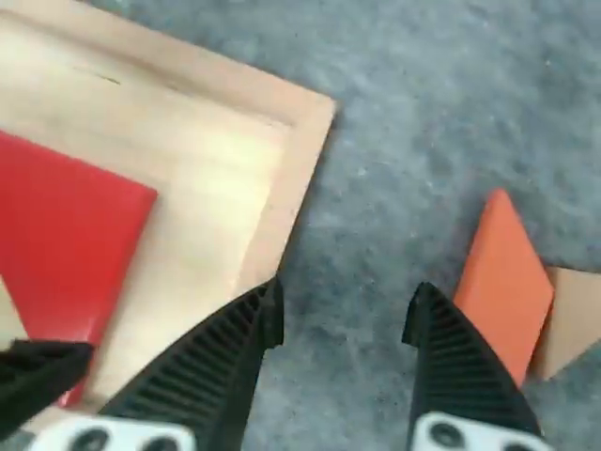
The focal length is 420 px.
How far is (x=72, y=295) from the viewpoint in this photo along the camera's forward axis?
122 millimetres

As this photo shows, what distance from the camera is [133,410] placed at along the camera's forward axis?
77 millimetres

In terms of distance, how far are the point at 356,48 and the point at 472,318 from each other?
3.55 inches

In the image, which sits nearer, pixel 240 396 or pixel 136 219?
pixel 240 396

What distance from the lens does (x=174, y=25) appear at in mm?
130

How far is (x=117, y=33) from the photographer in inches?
4.75

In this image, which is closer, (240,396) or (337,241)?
(240,396)

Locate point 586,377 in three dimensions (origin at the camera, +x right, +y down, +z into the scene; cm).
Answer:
(9.0, 4.9, 13.7)

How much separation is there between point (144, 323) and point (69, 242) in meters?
0.032

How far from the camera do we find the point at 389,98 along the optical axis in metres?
0.133

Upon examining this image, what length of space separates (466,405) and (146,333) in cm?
9.4

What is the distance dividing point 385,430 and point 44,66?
0.502 ft

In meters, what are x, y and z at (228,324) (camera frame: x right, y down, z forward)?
(-0.019, 0.024, 0.101)

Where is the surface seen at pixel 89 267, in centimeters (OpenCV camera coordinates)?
(-6.3, 1.2, 12.2)

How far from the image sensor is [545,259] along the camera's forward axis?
0.446ft

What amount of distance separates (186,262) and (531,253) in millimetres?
104

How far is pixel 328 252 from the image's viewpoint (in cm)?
13.4

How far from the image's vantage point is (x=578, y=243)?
0.447ft

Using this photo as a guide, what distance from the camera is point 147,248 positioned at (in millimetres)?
129

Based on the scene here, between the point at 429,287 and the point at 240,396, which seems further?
the point at 429,287

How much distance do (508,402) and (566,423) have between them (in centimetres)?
8.0
